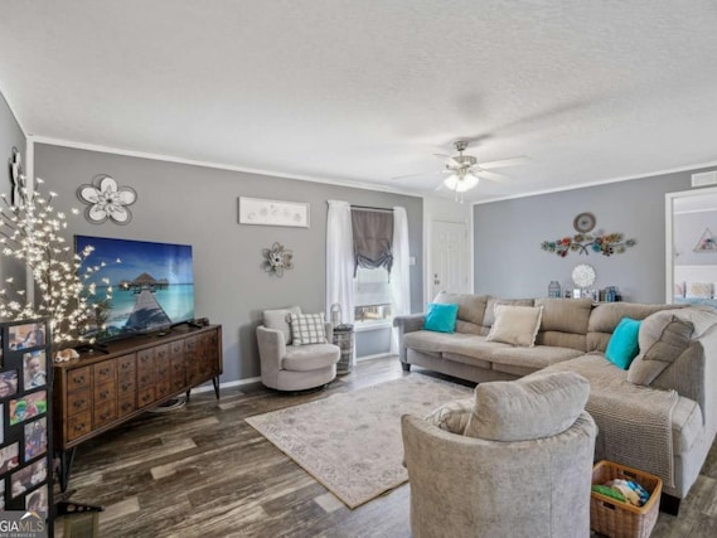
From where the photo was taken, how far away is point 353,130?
3.30 meters

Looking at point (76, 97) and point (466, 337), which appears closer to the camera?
point (76, 97)

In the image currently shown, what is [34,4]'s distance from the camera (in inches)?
68.7

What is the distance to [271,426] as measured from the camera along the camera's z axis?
3.32m

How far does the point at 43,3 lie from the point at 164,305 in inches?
97.7

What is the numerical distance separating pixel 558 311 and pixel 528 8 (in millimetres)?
3189

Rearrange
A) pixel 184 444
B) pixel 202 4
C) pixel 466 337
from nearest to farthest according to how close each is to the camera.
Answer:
pixel 202 4, pixel 184 444, pixel 466 337

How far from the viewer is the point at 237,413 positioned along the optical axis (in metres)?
3.64

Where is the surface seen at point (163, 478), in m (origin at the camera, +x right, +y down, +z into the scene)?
(-1.26, 1.35, 2.55)

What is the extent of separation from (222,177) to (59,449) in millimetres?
2958

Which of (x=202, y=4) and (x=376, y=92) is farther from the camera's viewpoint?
(x=376, y=92)

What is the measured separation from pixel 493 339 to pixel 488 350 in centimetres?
32

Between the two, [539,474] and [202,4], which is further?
[202,4]

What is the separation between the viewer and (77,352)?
281cm

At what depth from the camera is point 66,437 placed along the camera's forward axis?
8.04 ft

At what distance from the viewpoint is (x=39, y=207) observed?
353 cm

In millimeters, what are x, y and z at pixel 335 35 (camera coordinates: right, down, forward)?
(-112, -1171, 1954)

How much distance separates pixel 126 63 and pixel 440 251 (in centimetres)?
512

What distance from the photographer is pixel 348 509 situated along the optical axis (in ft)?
7.20

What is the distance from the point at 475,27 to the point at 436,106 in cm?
93

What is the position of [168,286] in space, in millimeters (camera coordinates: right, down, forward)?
(-1795, 167, 3721)

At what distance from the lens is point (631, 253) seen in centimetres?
502

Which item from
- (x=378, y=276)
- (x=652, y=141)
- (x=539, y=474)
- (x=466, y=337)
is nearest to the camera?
(x=539, y=474)
